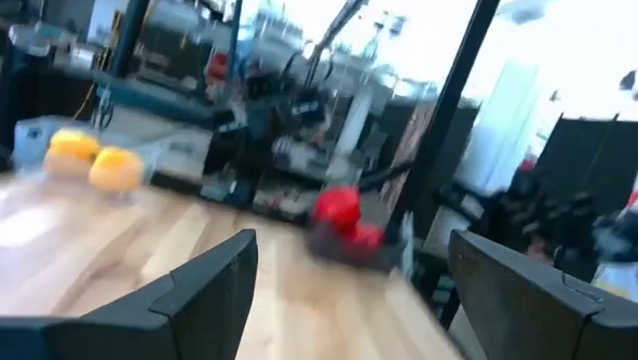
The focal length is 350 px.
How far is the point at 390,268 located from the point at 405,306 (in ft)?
0.355

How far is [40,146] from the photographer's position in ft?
1.901

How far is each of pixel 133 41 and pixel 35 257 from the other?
2.699 feet

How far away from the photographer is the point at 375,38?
5.105m

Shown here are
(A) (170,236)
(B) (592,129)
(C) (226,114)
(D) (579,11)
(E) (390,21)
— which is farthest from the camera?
(E) (390,21)

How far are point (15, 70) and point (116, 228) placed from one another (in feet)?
3.872

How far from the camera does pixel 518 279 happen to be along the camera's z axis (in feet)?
0.236

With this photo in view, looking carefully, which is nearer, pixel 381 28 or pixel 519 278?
pixel 519 278

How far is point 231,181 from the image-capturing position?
0.871 meters

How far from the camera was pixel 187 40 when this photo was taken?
5.436m

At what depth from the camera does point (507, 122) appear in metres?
4.332

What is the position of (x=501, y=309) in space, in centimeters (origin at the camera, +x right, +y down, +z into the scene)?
(4.2, 2.9, 7.8)

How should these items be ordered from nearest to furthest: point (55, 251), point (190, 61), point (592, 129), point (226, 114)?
point (55, 251) → point (226, 114) → point (592, 129) → point (190, 61)

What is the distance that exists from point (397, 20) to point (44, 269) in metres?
5.417

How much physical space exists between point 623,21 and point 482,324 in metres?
4.885

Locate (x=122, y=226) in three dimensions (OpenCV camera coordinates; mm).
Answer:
(-298, 70, 530)

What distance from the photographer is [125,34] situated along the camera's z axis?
1.002m

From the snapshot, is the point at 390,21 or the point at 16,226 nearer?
the point at 16,226

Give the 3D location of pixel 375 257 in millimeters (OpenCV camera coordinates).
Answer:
(110, 151, 679)

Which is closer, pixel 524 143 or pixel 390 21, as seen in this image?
pixel 524 143

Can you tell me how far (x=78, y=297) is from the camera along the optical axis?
0.359 m

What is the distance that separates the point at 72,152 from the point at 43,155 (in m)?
0.042

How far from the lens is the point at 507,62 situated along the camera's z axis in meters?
4.451
